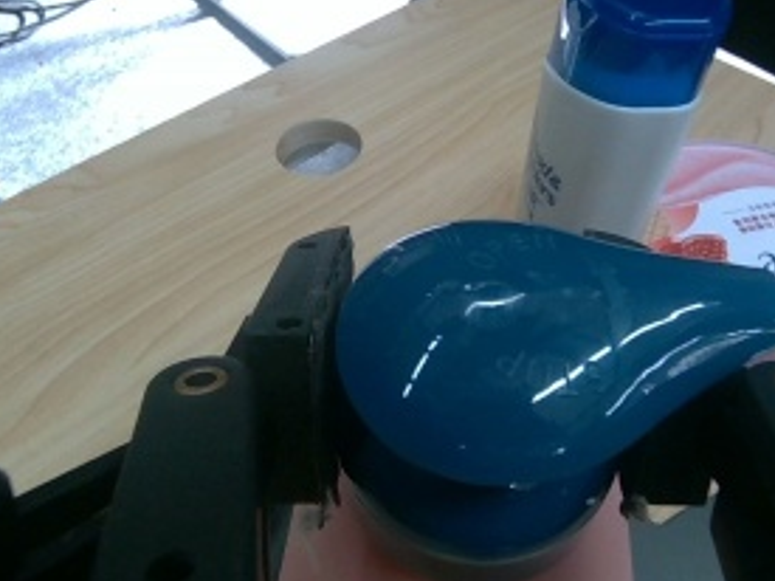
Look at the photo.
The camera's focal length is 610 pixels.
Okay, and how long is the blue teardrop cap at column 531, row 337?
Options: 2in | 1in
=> 2in
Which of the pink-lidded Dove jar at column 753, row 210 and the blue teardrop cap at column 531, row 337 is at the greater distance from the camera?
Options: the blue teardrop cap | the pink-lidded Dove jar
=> the pink-lidded Dove jar
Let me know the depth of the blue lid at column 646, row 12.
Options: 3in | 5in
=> 5in
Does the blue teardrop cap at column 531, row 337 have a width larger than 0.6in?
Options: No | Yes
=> Yes
